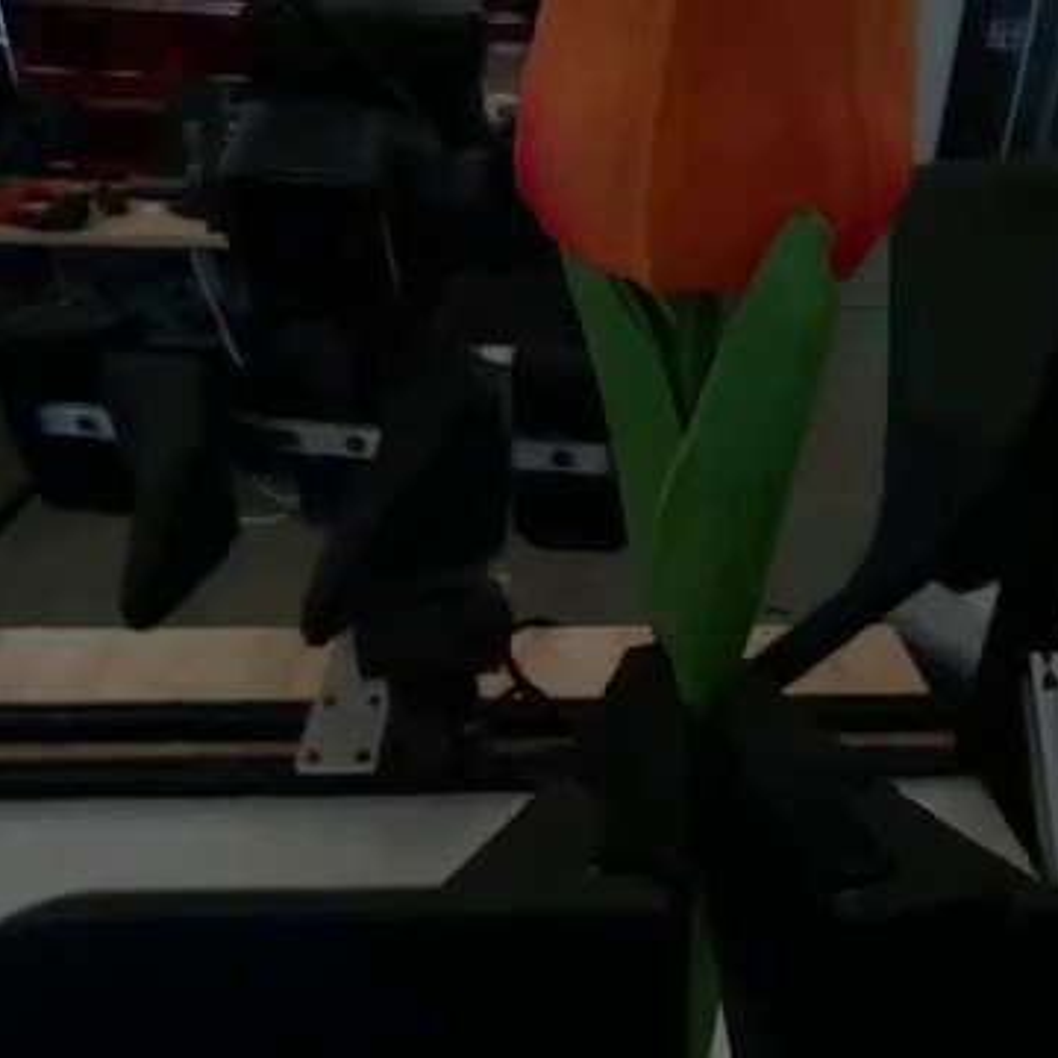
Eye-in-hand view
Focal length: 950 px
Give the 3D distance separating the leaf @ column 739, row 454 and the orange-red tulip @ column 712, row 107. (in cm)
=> approx. 3.0 cm
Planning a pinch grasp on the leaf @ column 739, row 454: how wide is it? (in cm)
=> approx. 1.0 cm
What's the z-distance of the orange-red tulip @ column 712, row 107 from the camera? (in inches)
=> approx. 3.2 in
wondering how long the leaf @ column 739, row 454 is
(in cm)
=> approx. 4.5 cm
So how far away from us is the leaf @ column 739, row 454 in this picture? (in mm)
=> approx. 87 mm
